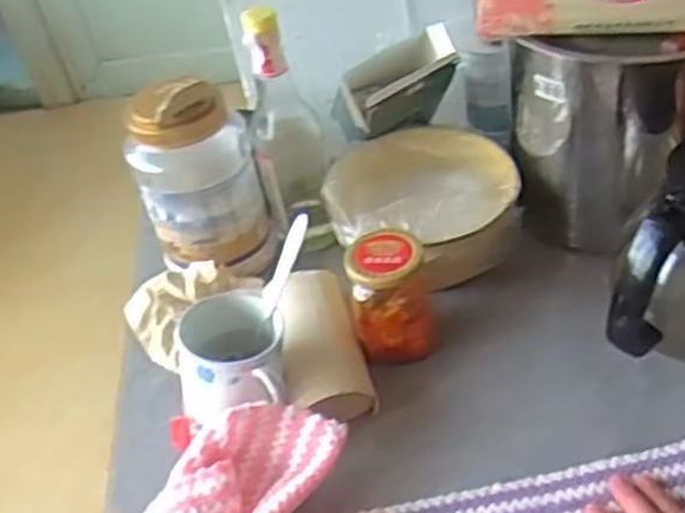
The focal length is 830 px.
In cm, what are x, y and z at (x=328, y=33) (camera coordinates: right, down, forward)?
(-1.2, -24.2, 91.2)

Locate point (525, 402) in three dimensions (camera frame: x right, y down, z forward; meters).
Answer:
(0.152, 0.121, 0.667)

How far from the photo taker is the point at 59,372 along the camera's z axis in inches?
63.47

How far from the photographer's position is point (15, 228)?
1.974m

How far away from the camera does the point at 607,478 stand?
0.594 m

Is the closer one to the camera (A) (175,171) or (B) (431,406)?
(B) (431,406)

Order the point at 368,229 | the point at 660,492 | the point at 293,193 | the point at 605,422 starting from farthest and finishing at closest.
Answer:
the point at 293,193
the point at 368,229
the point at 605,422
the point at 660,492

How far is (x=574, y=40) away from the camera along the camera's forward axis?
25.71 inches

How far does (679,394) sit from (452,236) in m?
0.227

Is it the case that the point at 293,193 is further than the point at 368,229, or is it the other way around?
the point at 293,193

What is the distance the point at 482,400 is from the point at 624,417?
11.7 centimetres

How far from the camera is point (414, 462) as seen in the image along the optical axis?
640 mm

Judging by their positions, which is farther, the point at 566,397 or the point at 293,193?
the point at 293,193

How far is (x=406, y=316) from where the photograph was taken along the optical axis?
68.0 cm

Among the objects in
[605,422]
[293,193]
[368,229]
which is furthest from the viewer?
[293,193]

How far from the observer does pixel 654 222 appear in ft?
1.902

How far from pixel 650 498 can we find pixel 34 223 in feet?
5.517

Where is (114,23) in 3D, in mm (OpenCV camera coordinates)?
(-549, -575, 2148)

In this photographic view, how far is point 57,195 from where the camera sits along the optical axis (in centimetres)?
201.3

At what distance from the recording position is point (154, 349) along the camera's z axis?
0.782 meters

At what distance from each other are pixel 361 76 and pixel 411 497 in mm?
393

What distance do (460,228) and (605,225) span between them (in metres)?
0.165

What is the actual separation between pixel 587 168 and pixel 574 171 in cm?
1.6
